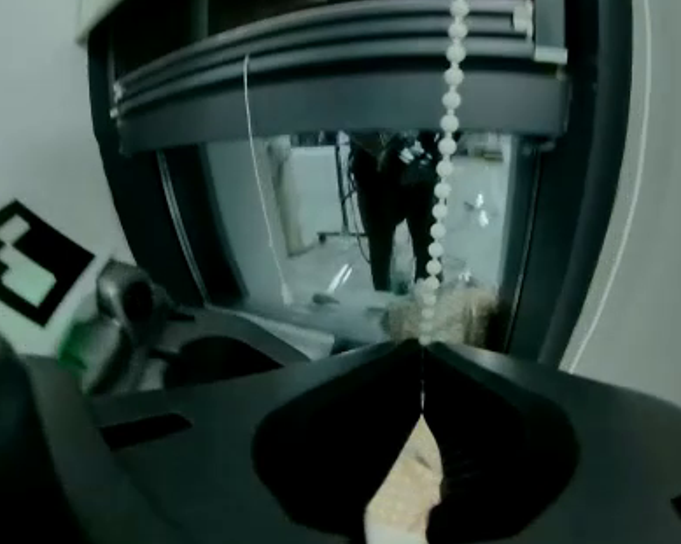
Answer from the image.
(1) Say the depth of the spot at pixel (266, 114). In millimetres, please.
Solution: The spot at pixel (266, 114) sits about 281 millimetres away.
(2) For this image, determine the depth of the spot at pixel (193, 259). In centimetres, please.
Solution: Estimated at 63.0 centimetres.
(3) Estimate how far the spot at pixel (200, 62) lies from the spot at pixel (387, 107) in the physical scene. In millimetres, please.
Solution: 253 millimetres or so.
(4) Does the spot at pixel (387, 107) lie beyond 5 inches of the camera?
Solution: yes
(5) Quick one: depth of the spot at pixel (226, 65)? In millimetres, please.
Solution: The camera is 255 millimetres from the spot at pixel (226, 65).
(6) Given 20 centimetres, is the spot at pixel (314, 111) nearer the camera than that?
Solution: no
